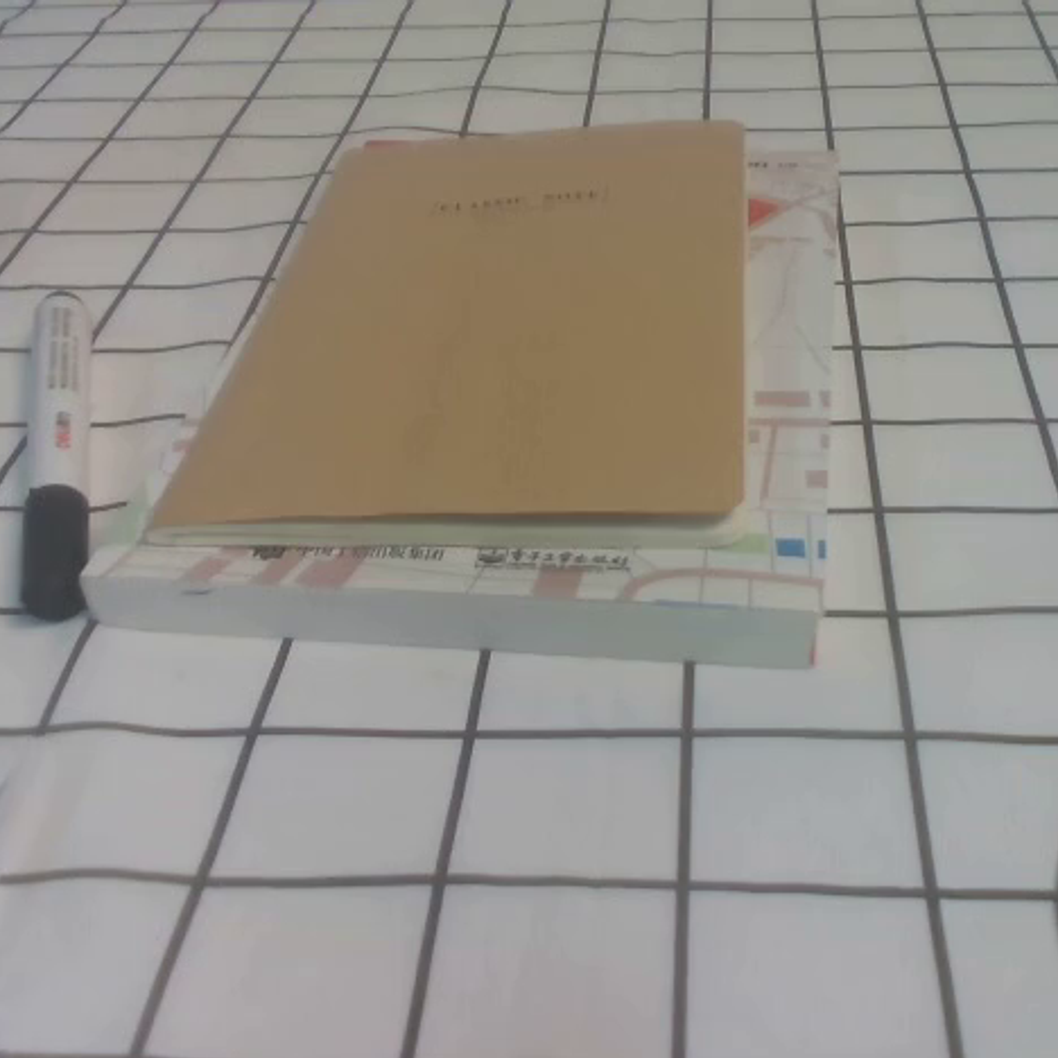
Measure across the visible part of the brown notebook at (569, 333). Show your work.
Physical size: about 14.0 cm
Edges: (252, 333), (742, 333)
Size in the image = 742 - 252 = 490 px
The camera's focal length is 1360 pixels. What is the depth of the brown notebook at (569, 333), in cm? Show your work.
Depth = focal length * physical size / size in the image = 1360 * 14.0 / 490 = 38.9 cm
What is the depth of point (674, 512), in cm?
31.6
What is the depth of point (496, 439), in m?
0.341
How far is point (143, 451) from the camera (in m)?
0.388
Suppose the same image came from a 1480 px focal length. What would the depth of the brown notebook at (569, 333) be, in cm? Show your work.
Depth = focal length * physical size / size in the image = 1480 * 14.0 / 490 = 42.3 cm
